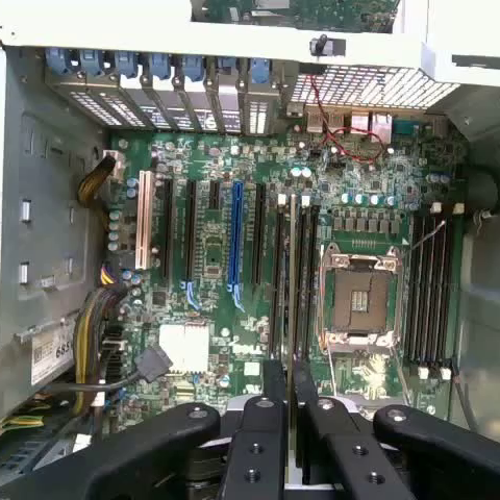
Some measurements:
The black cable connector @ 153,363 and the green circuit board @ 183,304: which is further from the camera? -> green circuit board
